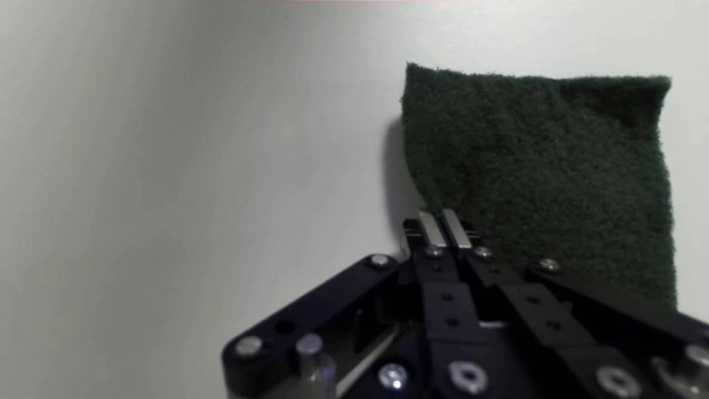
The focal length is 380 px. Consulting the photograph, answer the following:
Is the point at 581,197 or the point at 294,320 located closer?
the point at 294,320

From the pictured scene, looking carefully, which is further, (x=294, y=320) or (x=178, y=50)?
(x=178, y=50)

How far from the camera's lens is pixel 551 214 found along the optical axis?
0.17 metres

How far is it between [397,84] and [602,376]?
0.14 metres

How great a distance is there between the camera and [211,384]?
0.560ft

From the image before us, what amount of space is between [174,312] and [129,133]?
0.282 ft

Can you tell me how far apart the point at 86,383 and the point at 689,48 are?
1.037 feet

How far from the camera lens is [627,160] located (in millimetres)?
173

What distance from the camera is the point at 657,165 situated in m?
0.17

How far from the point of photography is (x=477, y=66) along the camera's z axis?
0.18m

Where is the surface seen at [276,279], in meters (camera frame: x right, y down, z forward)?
(-0.033, 0.037, 0.173)

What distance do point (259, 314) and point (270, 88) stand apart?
10.5 cm

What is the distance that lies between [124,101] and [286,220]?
9.5 centimetres

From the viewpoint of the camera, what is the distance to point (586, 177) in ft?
0.56

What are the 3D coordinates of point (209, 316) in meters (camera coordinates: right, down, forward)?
(-0.063, 0.054, 0.172)

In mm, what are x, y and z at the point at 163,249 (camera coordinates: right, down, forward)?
(-85, 23, 174)

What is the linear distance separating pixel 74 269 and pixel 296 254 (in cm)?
10.3

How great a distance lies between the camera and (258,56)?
17.9 centimetres

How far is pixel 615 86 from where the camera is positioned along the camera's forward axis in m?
0.17

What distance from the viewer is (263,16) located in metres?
0.18
